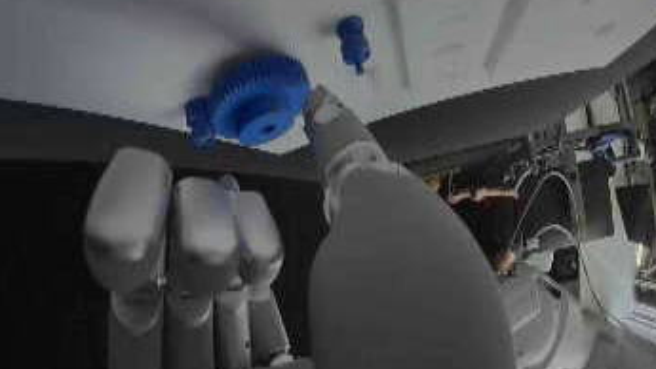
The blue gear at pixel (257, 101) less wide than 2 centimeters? No.
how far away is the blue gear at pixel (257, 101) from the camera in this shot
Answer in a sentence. The distance from the camera to the blue gear at pixel (257, 101) is 0.133 meters.
